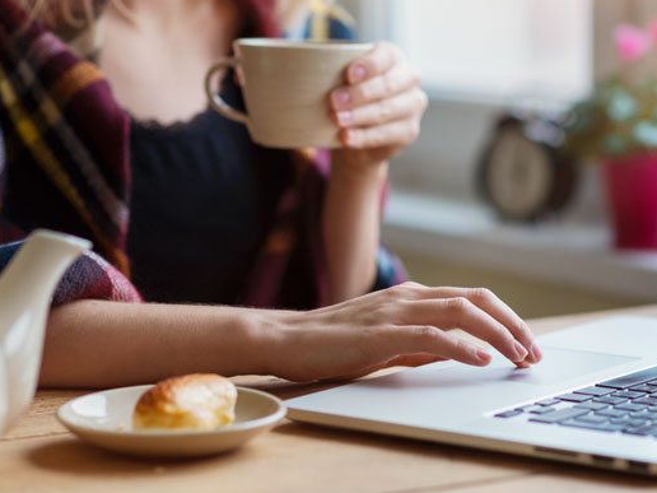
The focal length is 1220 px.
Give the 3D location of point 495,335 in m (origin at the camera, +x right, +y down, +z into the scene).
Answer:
(0.11, 0.06, 0.81)

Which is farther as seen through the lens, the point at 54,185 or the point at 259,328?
the point at 54,185

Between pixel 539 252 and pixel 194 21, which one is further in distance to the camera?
pixel 539 252

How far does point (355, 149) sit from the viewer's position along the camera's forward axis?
1339mm

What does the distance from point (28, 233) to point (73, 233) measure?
0.17 feet

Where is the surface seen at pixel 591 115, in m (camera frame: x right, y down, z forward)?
(0.41, -0.21, 1.90)

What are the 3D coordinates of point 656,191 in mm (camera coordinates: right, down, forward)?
(500, -83, 1845)

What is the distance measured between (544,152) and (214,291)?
2.75ft

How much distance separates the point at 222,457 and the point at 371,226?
76cm

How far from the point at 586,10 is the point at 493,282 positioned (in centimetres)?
52

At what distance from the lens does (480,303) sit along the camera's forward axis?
2.72ft

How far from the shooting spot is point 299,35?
4.93ft

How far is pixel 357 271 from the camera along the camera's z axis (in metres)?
1.43

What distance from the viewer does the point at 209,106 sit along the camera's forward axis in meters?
1.42

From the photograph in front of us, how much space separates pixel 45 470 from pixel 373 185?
77 centimetres

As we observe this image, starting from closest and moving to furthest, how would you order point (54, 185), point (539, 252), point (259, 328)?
point (259, 328) < point (54, 185) < point (539, 252)

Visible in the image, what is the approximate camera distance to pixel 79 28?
1.31 metres

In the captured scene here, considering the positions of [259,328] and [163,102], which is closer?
[259,328]

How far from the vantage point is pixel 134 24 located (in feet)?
4.69

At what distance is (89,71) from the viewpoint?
4.16 ft

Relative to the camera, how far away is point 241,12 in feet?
4.87

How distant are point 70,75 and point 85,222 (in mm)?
154

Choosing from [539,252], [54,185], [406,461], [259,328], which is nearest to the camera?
[406,461]
